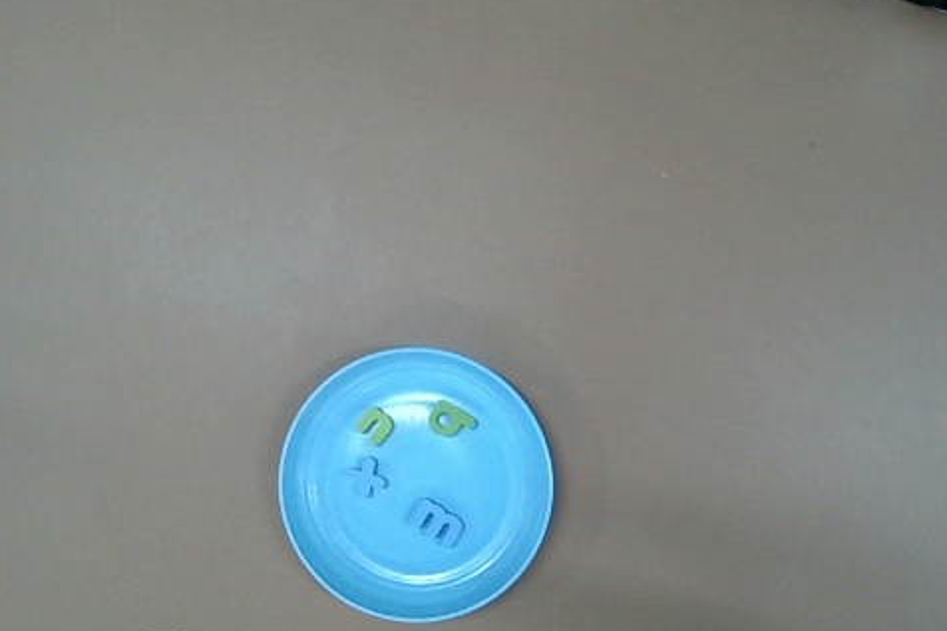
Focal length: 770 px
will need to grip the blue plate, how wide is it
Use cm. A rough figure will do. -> About 20 cm
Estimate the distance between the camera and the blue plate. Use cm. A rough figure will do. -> About 58 cm
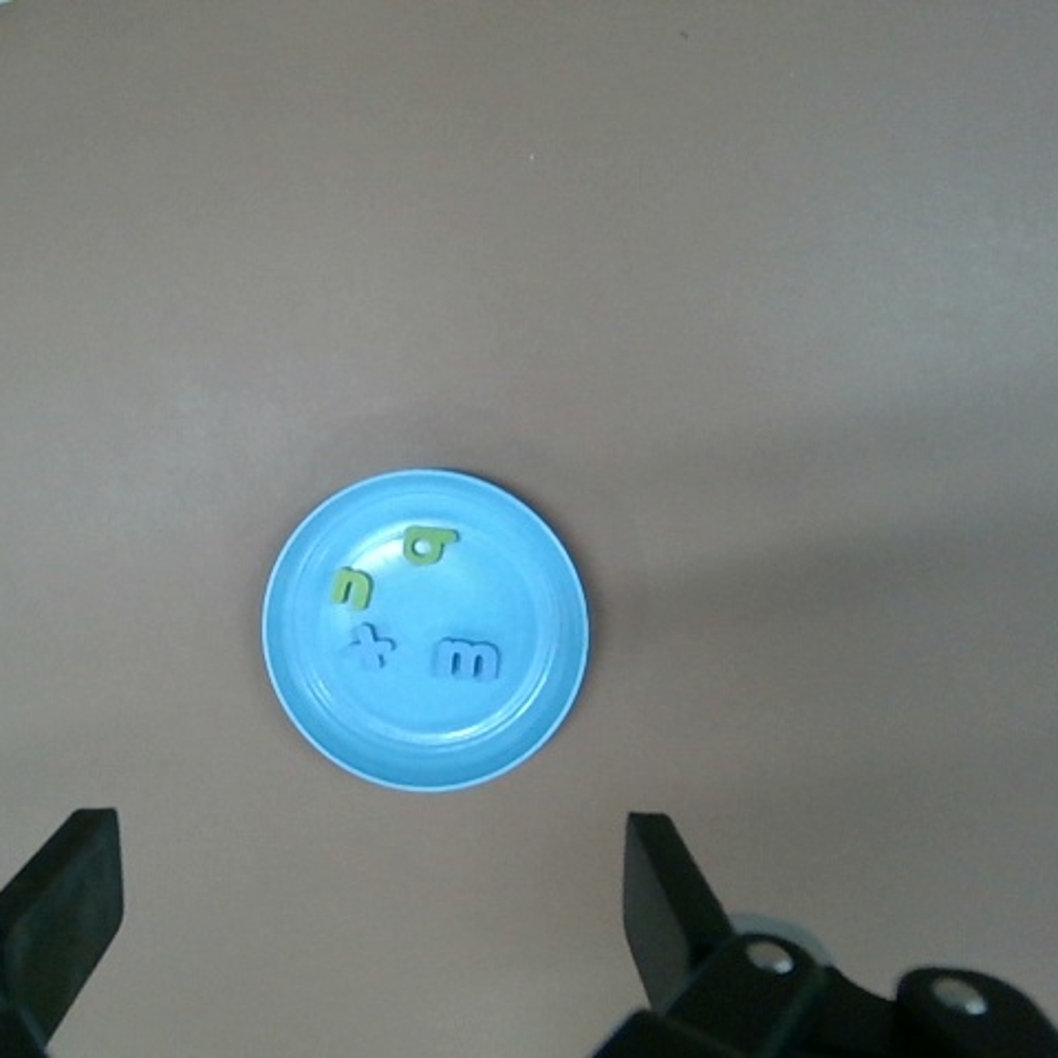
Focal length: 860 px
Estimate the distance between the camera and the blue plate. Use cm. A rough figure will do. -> About 54 cm
